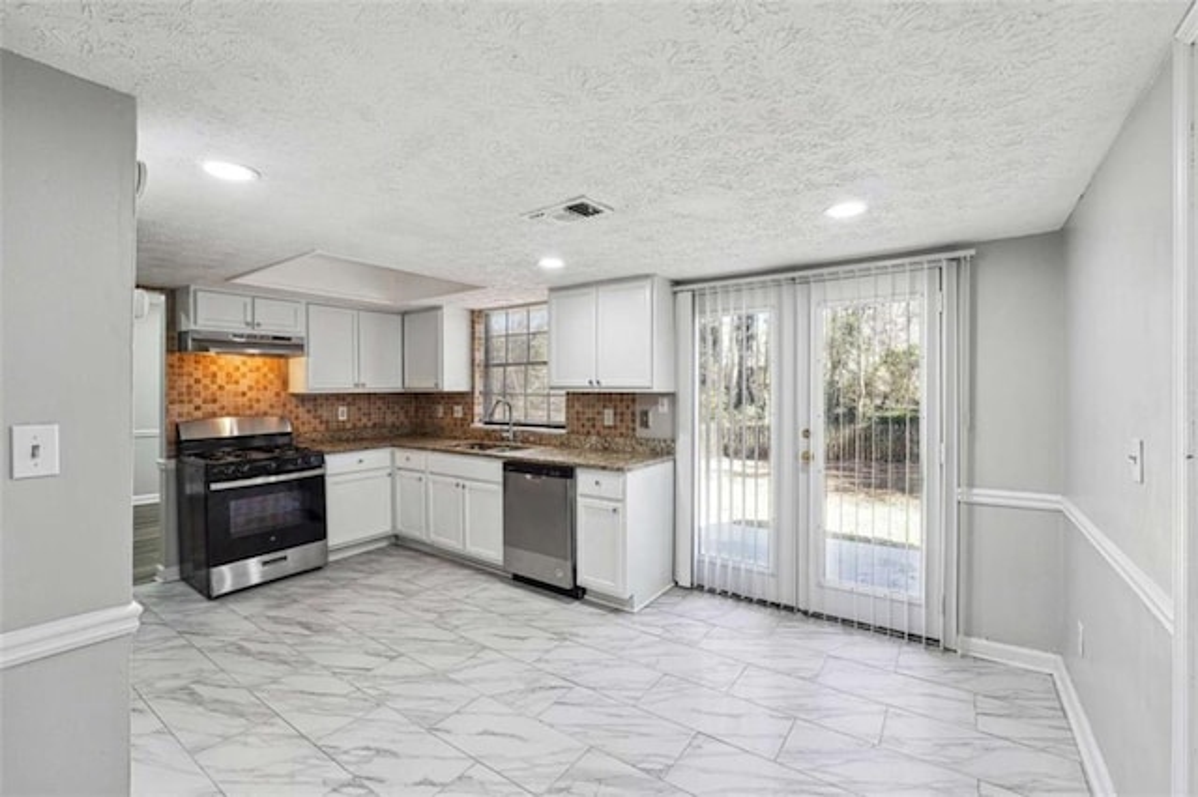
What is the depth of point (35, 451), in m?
1.34
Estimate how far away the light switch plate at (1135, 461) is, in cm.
157.9
